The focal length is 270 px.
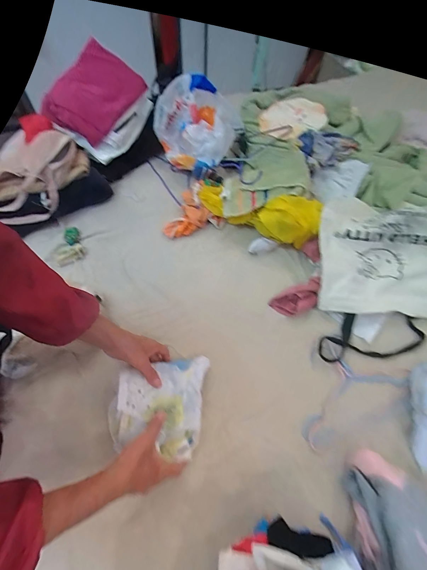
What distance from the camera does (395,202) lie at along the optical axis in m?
0.758

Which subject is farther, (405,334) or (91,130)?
(91,130)

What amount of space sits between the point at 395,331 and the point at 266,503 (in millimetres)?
450

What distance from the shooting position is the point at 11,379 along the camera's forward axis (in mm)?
547

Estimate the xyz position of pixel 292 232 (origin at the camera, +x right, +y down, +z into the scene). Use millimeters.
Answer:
(198, -130, 684)

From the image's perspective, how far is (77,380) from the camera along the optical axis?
53.3 centimetres

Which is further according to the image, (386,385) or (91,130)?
(91,130)

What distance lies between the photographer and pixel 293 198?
0.665 meters

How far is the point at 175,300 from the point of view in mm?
649

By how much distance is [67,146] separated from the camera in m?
0.764

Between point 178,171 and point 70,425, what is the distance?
72.8 cm

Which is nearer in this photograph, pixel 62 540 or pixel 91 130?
pixel 62 540

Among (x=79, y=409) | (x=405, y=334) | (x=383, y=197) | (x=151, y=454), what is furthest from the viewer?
(x=383, y=197)

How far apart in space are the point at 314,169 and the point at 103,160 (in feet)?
1.974

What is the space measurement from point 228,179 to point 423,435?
728mm

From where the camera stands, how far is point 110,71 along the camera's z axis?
0.784 meters

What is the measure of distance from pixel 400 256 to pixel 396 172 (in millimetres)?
232

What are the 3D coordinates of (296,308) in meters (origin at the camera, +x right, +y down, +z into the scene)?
(0.195, 0.055, 0.644)

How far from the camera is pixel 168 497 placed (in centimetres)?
46.4

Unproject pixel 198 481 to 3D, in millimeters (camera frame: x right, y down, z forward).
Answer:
(-25, 338, 471)

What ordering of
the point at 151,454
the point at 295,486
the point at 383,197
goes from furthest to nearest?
the point at 383,197 → the point at 295,486 → the point at 151,454

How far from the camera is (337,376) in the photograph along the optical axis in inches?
22.51

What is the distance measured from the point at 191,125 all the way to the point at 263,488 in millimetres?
890
